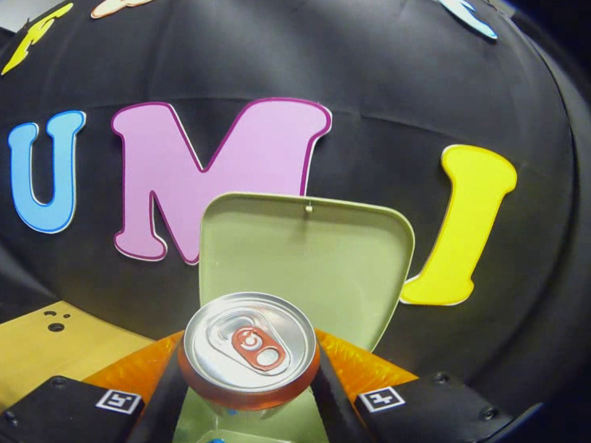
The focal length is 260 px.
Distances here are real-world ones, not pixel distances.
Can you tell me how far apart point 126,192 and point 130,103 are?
177 millimetres

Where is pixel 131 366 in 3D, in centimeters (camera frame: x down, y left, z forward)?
(6.8, 6.3, 7.2)

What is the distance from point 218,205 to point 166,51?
34.9 centimetres

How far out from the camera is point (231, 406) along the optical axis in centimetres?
6.8

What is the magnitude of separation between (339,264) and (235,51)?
1.186 feet

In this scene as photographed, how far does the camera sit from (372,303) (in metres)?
0.22

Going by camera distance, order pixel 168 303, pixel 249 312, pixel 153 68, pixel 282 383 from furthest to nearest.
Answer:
pixel 168 303 → pixel 153 68 → pixel 249 312 → pixel 282 383

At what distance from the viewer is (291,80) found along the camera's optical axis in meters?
0.31

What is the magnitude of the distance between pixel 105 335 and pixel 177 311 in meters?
0.34

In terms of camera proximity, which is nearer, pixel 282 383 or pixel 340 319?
pixel 282 383

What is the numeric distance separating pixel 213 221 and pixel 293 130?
7.42 inches

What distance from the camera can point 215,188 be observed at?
350 millimetres

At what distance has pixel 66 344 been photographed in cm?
38.8

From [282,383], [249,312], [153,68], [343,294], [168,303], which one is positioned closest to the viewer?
[282,383]

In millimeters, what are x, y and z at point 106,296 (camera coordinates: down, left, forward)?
(208, 442, 466)

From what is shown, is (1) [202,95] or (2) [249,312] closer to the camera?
(2) [249,312]

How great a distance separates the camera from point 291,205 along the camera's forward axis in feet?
0.68

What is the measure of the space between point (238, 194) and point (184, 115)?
0.23 meters

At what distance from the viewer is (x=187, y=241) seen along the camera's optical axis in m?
0.38

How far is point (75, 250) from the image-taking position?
0.41 meters

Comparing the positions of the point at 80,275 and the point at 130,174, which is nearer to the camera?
the point at 130,174

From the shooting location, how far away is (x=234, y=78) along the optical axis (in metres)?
0.31

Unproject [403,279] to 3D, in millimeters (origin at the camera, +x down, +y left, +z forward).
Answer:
(57, -99, 211)
